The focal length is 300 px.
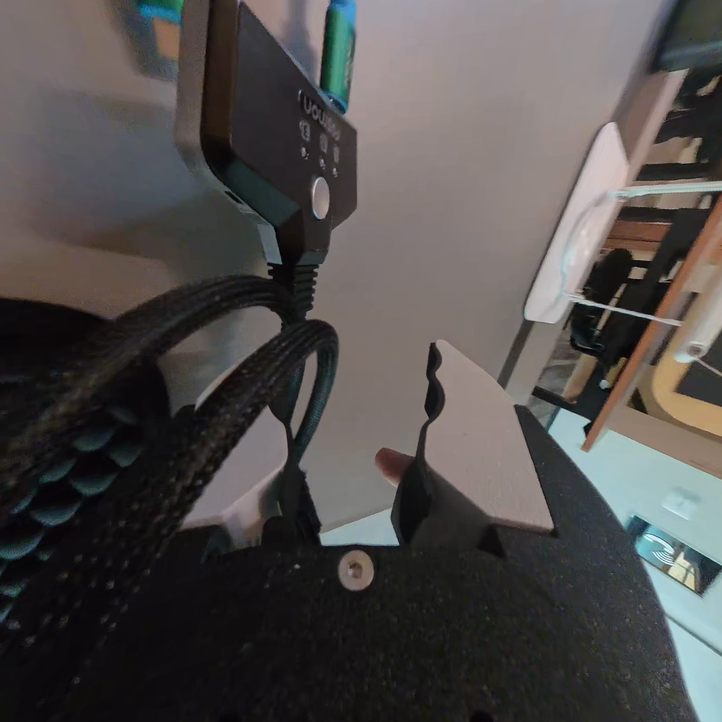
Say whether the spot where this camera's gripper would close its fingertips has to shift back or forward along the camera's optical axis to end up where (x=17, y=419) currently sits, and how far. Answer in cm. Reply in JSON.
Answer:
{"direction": "back", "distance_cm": 10.0}

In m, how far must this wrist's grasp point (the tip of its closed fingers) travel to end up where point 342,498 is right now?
0.207

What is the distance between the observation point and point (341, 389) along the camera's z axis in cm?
23.2

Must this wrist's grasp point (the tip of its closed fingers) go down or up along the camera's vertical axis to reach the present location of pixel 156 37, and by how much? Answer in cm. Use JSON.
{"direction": "up", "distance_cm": 10.1}

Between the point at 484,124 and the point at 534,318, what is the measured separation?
28.0 centimetres

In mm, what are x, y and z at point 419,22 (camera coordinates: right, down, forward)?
(31, -177, 158)

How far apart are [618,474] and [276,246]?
4.968 metres

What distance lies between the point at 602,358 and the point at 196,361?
175.1 cm

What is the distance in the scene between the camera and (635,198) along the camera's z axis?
2.884 m

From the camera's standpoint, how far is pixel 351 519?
1.054 ft

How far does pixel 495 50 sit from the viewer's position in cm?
19.7

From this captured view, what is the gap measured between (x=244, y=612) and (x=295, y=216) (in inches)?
4.04

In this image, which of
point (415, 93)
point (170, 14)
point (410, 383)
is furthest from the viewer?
point (410, 383)

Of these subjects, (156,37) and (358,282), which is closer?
(156,37)

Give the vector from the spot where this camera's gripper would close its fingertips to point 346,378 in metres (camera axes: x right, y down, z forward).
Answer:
(-0.009, 0.021, 0.087)

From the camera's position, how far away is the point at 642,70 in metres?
0.340

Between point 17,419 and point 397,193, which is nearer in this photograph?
point 17,419

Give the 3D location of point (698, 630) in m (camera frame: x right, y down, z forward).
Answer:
(3.579, 2.856, 3.216)

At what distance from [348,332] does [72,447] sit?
15.1cm

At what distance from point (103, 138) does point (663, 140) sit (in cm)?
269.5

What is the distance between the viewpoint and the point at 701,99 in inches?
54.89

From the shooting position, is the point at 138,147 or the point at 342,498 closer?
the point at 138,147

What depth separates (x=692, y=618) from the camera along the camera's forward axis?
10.633ft

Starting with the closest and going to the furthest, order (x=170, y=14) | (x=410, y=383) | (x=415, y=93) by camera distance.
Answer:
(x=170, y=14), (x=415, y=93), (x=410, y=383)

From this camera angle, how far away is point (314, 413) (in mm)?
136

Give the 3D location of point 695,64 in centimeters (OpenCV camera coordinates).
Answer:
(37.7, -33.5, 34.2)

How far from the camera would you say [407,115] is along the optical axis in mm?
176
